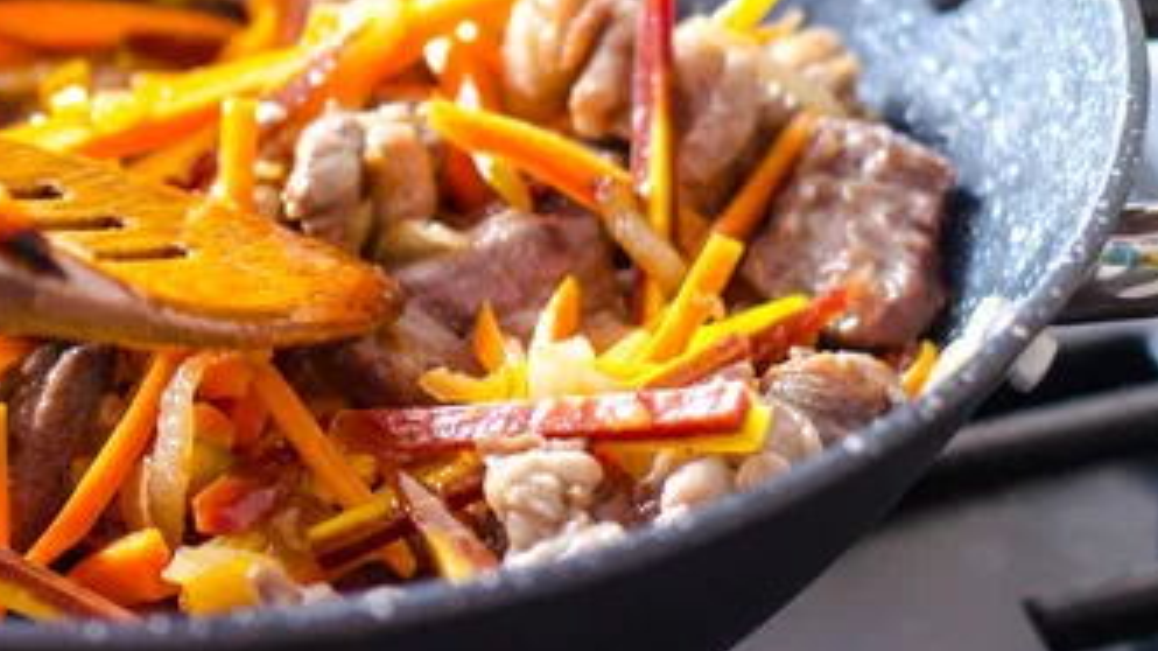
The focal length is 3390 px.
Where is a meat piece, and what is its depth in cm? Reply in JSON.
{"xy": [516, 271], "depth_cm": 60.3}
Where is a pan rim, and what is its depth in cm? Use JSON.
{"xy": [383, 603], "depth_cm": 44.0}
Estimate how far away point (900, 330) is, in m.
0.59
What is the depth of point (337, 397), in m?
0.58
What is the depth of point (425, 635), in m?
0.44
